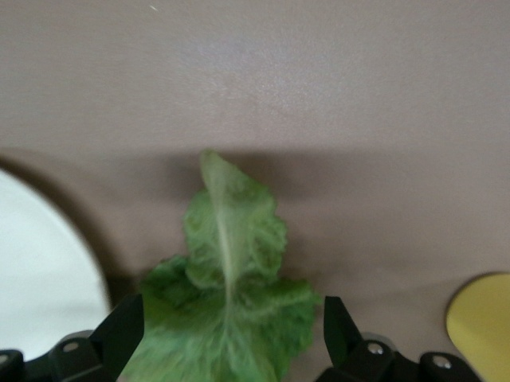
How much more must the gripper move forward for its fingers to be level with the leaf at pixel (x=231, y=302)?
approx. 1.2 cm

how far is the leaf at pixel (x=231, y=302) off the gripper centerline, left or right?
left 0.4 cm

